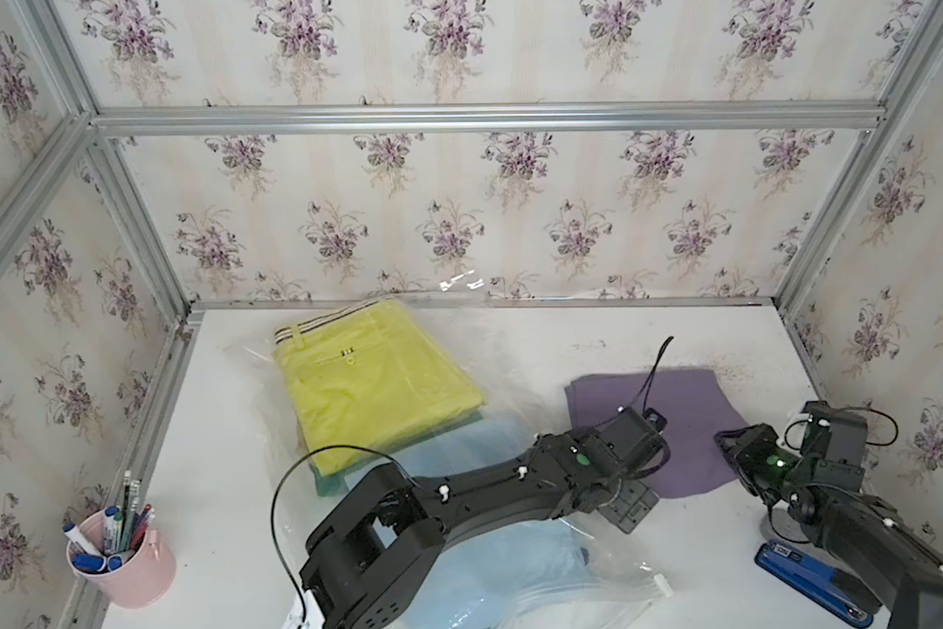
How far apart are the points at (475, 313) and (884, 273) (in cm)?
67.7
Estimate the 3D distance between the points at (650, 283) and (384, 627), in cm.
90.1
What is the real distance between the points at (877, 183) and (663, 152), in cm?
34.3
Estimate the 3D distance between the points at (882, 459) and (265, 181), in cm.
110.6
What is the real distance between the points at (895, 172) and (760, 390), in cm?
39.4
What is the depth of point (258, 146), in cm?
102.3
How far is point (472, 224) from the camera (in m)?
1.15
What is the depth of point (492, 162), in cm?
105.9
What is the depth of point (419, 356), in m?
1.00
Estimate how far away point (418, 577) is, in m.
0.53
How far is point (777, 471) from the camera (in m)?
0.78
